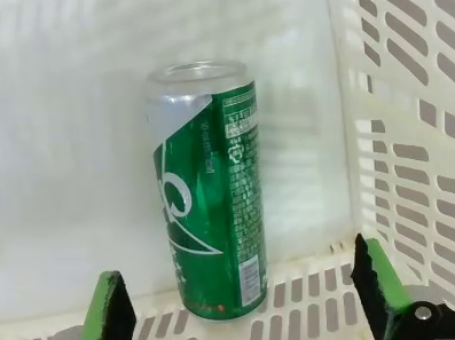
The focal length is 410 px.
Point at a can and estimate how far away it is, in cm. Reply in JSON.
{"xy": [203, 108], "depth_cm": 17.7}
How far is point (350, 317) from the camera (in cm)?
21.8
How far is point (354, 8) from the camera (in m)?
0.195
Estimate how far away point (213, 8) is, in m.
0.202
